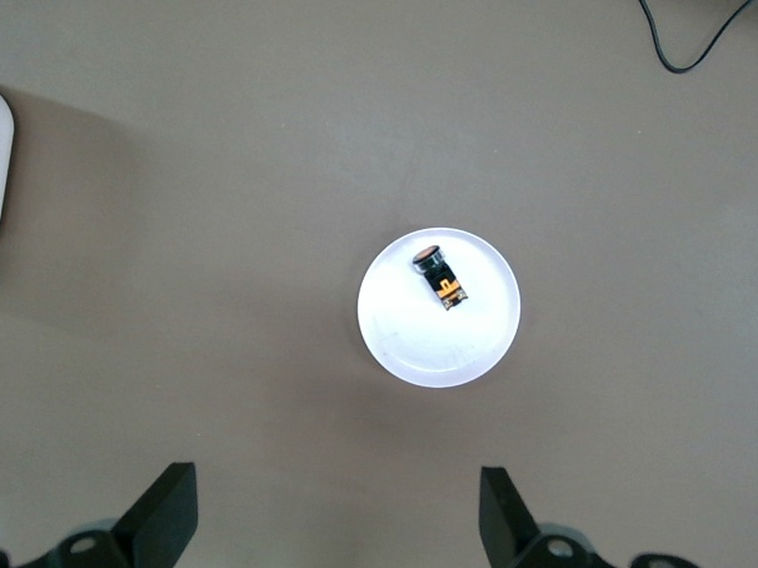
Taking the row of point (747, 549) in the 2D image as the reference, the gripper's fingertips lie above it.
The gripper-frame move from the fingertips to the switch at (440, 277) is 8.8 cm right, 4.4 cm up and 37.8 cm forward.
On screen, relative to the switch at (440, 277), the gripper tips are lower.
